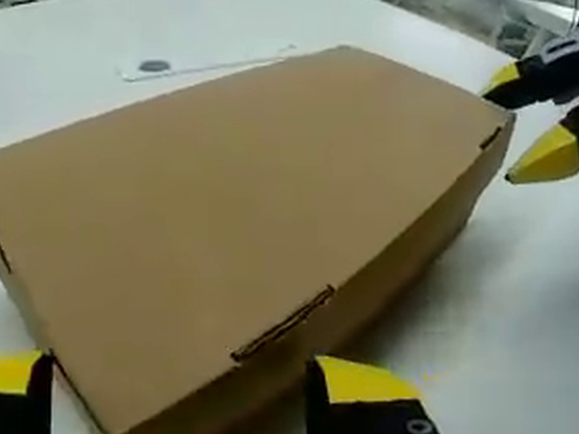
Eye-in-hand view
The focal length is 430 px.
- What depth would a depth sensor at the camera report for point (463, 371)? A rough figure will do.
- about 9 inches
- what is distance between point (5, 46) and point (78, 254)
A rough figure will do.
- about 25 inches
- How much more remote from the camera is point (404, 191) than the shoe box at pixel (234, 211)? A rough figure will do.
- about 1 inch
